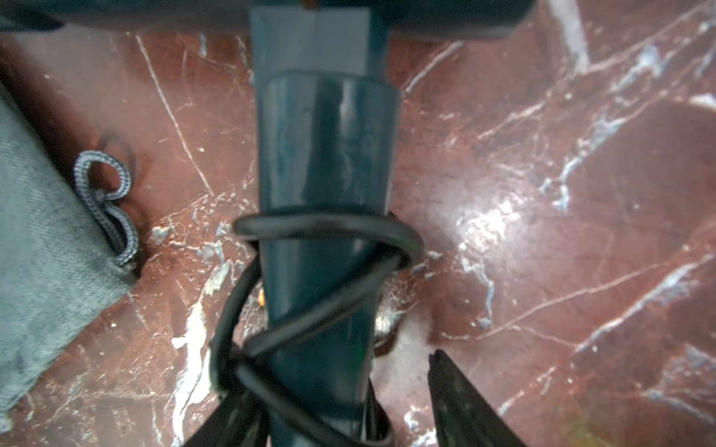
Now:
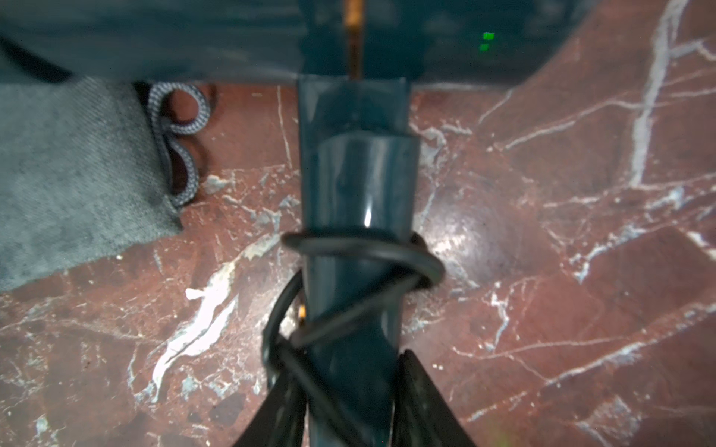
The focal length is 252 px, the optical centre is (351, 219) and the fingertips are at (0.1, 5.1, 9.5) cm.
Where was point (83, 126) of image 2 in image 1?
[25, 220]
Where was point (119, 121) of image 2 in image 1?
[50, 206]
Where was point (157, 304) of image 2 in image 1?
[155, 360]
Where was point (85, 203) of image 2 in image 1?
[46, 286]
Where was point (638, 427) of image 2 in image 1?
out of view
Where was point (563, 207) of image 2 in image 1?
[502, 131]
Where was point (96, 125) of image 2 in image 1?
[33, 216]
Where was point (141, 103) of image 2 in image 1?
[69, 184]
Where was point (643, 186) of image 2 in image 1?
[596, 66]
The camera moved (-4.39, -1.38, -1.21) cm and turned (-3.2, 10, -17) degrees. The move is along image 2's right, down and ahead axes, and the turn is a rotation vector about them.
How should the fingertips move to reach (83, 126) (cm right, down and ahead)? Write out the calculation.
In image 1: (25, 220)
Lens distortion: small
With the camera's turn undone = (25, 220) rotated by (3.2, -10, 17) degrees = (-112, 69)
Parallax in x = -112 - 83 = -195 px
Pixels from centre = -112 - 351 = -463 px
Depth = (focal length × move right - pixels from centre × move ahead) / parallax = (252 × (-4.39) - (-463) × (-1.21)) / (-195) = (-1106.28 - 560.23) / (-195) = -1666.51 / (-195) = 8.5 cm
Right of the camera ≈ -9.1 cm
Down from the camera ≈ -3.0 cm
From the fingertips = (right, down, depth) - fingertips = (-9.1, -3.0, 8.5) - (0.1, 5.1, 9.5) = (-9.2, -8.1, -1.0) cm
Between the fingers? no
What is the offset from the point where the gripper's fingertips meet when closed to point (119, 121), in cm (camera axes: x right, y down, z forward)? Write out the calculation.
In image 1: (50, 206)
Lens distortion: small
With the camera's turn undone = (50, 206) rotated by (3.2, -10, 17) degrees = (-66, 64)
Parallax in x = -66 - 119 = -185 px
Pixels from centre = -66 - 351 = -417 px
Depth = (focal length × move right - pixels from centre × move ahead) / parallax = (252 × (-4.39) - (-417) × (-1.21)) / (-185) = (-1106.28 - 504.57) / (-185) = -1610.85 / (-185) = 8.7 cm
Right of the camera ≈ -8.0 cm
Down from the camera ≈ -3.2 cm
From the fingertips = (right, down, depth) - fingertips = (-8.0, -3.2, 8.7) - (0.1, 5.1, 9.5) = (-8.1, -8.3, -0.8) cm
Between the fingers? no
